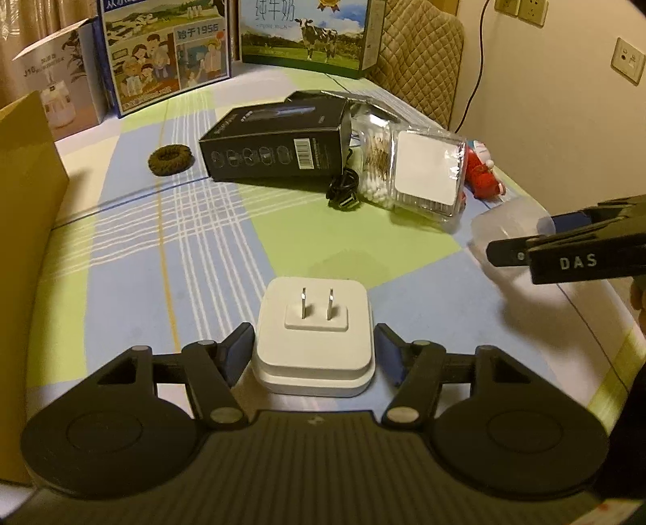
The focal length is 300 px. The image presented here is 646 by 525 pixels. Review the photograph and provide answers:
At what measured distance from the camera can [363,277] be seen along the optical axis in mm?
208

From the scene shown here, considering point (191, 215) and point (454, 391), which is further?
point (191, 215)

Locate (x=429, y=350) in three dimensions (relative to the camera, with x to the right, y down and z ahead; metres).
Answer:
(0.039, 0.032, 0.094)

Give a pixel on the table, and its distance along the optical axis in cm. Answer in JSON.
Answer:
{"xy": [169, 258], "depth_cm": 21.0}

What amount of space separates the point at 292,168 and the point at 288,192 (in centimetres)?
2.5

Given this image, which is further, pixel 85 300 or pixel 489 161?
pixel 489 161

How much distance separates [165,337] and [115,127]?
14.81 inches

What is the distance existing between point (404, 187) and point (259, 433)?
20.5 centimetres

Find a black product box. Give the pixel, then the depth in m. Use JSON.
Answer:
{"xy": [274, 149], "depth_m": 0.236}

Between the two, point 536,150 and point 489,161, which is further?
point 536,150

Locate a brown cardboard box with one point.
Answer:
[24, 210]

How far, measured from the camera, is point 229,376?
0.103m

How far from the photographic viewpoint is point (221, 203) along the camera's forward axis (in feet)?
0.827

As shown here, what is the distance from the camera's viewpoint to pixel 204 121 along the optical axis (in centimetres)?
35.8

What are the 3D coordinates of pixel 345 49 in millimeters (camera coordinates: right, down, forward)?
(54, -380, 461)

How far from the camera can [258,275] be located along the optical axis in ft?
0.672

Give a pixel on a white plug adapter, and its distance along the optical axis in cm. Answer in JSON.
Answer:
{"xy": [314, 337], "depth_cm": 14.0}

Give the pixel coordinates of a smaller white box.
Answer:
(60,93)

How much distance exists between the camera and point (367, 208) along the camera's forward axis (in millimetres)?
256

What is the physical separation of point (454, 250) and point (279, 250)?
0.140 metres

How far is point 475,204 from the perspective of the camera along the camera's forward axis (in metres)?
0.273

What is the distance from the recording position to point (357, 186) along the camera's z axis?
247 mm

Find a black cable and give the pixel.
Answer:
(343, 192)
